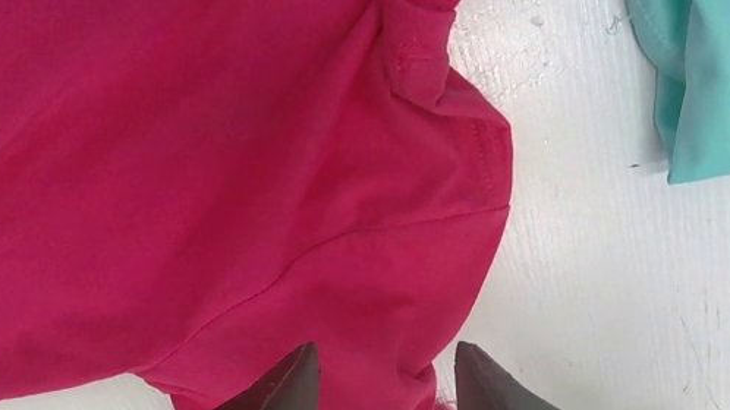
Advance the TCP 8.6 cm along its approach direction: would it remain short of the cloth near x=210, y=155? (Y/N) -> Y
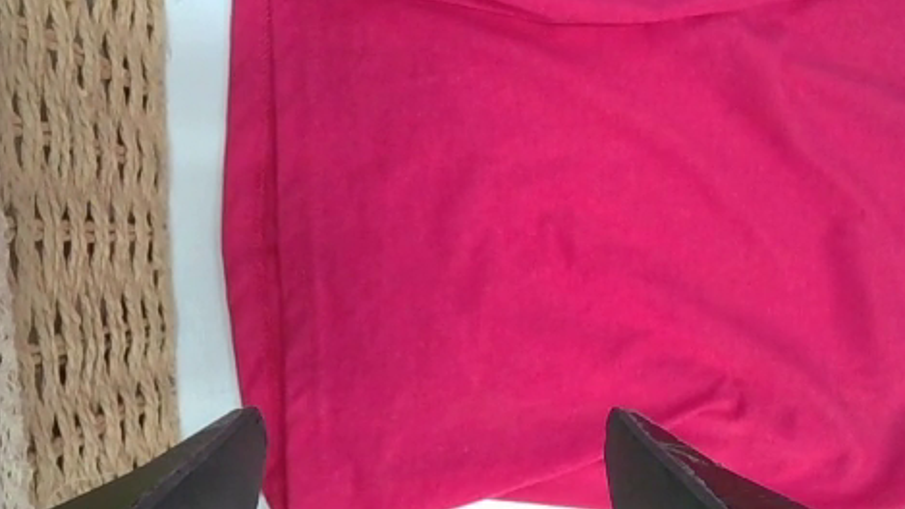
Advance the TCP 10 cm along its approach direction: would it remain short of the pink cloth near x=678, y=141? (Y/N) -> Y
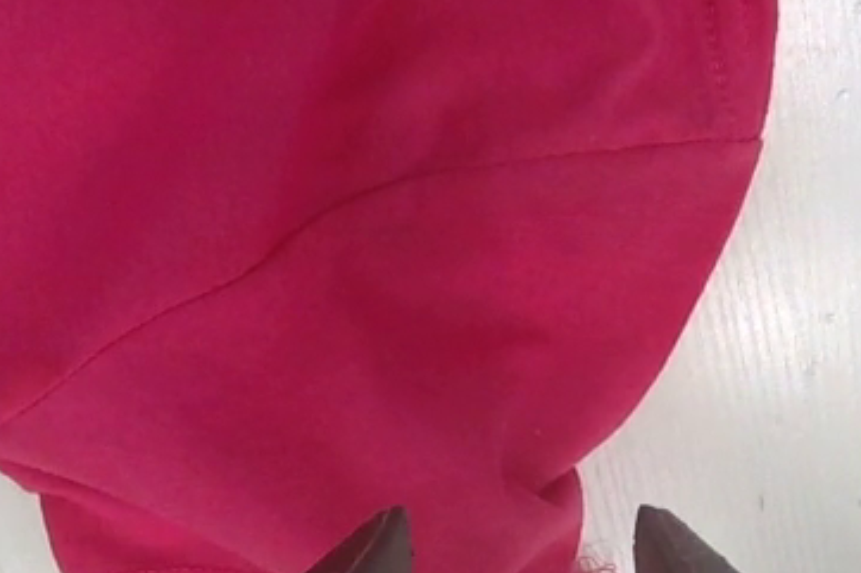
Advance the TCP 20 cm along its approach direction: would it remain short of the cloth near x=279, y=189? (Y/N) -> N
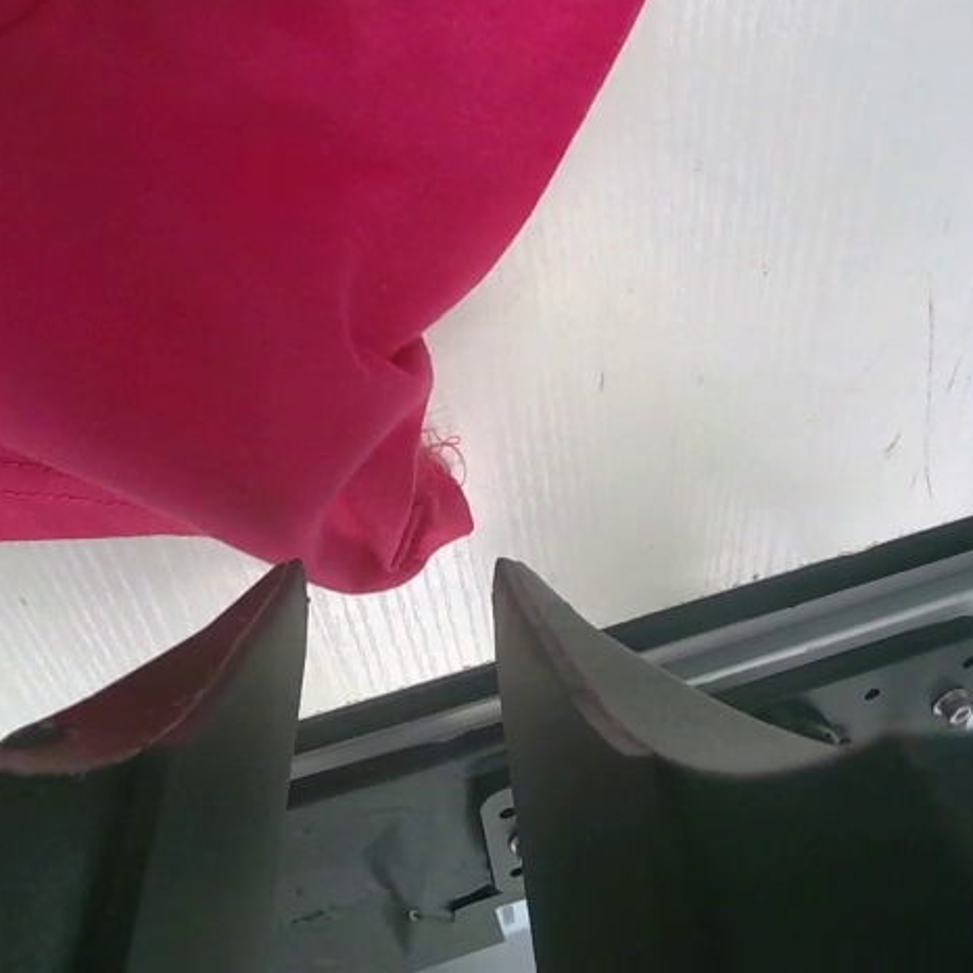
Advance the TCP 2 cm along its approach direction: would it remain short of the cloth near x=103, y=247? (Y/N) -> Y
